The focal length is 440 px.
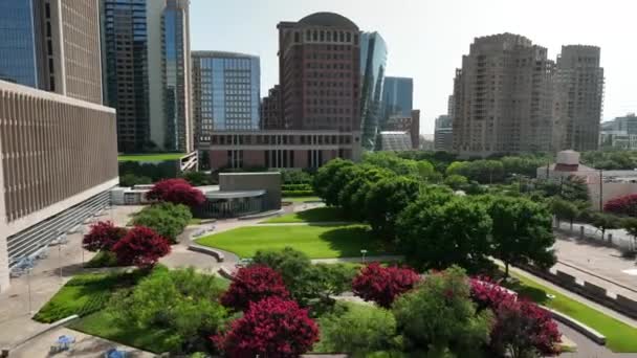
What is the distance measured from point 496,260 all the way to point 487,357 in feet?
75.5

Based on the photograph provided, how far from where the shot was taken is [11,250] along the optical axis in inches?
1470

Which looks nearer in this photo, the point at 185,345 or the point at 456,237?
the point at 185,345

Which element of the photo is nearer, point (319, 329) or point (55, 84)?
point (319, 329)

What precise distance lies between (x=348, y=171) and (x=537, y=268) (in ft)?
105

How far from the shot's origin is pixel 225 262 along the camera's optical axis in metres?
42.7

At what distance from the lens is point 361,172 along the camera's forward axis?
205 ft

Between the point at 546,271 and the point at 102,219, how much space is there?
184 ft

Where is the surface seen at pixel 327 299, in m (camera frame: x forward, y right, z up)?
(30.97, 0.63, -8.49)

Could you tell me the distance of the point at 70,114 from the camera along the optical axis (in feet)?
174

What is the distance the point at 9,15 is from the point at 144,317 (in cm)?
6200

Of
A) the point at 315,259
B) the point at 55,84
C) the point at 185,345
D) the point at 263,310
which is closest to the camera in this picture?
the point at 263,310

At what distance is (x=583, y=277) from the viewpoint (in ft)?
125

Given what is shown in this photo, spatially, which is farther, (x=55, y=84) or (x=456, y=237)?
(x=55, y=84)

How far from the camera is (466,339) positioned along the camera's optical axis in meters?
21.4

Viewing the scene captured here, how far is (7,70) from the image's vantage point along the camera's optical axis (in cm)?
6456

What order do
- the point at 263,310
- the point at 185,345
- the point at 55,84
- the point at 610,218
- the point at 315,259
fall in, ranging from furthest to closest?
the point at 55,84 > the point at 610,218 > the point at 315,259 > the point at 185,345 > the point at 263,310

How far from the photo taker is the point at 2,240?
112ft

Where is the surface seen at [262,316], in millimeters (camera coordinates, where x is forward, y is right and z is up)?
(20188, -2565, -6304)

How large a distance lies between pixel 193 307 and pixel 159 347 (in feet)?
12.0

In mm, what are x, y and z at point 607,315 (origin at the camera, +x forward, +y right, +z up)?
(30141, 19719, -9341)

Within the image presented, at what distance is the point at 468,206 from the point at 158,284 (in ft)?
77.5

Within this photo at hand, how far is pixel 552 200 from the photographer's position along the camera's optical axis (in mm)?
59750
